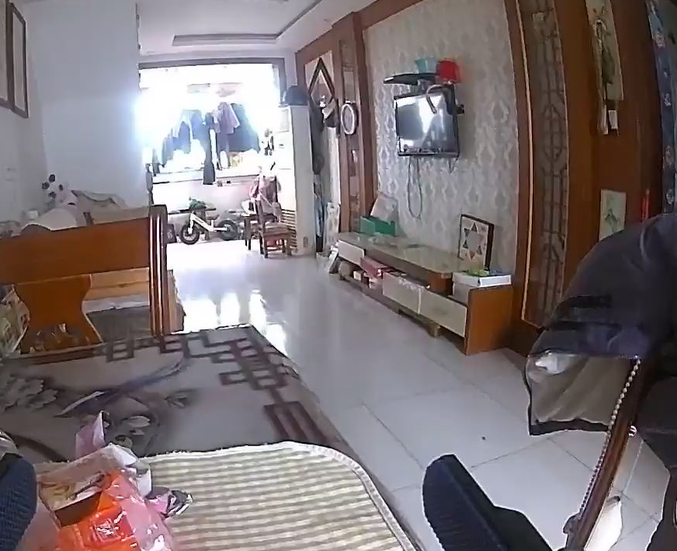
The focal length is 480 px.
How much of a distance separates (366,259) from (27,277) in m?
3.088

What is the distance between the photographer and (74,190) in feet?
10.590

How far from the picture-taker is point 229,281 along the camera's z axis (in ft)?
13.404

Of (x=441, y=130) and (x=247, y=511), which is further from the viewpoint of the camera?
(x=441, y=130)

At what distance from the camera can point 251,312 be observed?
3317 millimetres

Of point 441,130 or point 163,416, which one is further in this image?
point 441,130

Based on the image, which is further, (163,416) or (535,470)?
(535,470)

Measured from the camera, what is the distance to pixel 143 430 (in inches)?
17.94

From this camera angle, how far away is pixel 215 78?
5087 millimetres

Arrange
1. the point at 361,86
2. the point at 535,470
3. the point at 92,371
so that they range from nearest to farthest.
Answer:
the point at 92,371 → the point at 535,470 → the point at 361,86

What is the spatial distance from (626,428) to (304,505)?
1.476 feet

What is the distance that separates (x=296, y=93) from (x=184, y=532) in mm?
5403

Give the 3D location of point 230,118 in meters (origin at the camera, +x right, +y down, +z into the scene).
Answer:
(-1.170, -1.838, 5.248)

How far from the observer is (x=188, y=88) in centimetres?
498.7

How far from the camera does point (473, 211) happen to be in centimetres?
303.9

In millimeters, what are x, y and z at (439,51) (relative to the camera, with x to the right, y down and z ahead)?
(779, -1563, 3070)

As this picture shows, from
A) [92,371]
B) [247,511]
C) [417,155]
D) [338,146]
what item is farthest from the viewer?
[338,146]

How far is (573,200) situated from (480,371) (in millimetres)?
995

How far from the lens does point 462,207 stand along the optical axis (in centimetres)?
314.0

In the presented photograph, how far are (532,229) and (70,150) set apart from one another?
10.516 feet

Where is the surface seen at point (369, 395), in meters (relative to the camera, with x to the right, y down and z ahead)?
(0.150, 0.542, 2.141)

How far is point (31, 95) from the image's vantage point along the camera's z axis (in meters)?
2.736

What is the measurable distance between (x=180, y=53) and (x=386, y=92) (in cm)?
247.3
